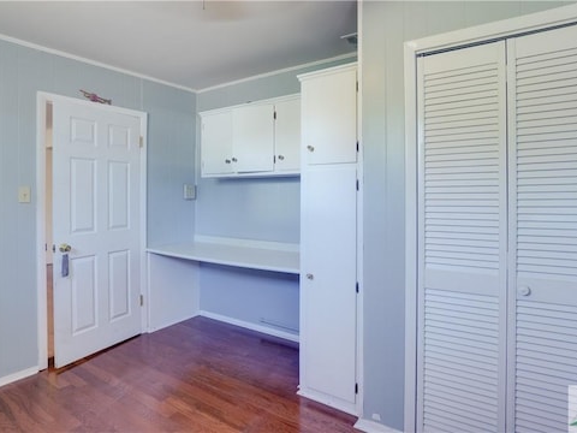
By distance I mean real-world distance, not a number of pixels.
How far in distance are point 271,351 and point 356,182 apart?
1.72m

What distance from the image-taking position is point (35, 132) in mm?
2625

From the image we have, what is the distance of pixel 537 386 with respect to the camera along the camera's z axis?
1.53 metres

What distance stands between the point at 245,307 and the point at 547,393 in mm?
2528

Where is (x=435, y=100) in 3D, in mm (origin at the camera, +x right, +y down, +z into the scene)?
(720, -565, 1711)

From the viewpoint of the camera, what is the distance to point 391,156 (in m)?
1.84

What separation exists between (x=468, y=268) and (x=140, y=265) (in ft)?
9.18

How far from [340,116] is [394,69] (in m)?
0.40

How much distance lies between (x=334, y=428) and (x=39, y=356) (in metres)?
2.22

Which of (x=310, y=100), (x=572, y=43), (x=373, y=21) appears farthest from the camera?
(x=310, y=100)

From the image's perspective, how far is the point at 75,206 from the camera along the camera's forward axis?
2.82 m

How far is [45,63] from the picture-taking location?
2.67m

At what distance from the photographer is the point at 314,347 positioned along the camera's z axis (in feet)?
7.36

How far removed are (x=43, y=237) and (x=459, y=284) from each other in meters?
2.83

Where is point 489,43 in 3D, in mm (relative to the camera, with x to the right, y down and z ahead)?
(915, -782, 1586)

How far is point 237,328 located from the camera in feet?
11.5

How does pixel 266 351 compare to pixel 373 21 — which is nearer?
pixel 373 21

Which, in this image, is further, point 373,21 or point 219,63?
point 219,63

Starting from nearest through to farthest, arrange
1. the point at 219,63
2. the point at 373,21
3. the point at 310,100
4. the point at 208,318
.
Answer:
the point at 373,21 → the point at 310,100 → the point at 219,63 → the point at 208,318

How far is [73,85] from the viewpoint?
9.30 ft

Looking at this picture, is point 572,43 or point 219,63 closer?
point 572,43

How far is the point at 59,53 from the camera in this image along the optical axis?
8.97ft

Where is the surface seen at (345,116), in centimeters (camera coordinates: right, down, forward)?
(34, -59, 208)
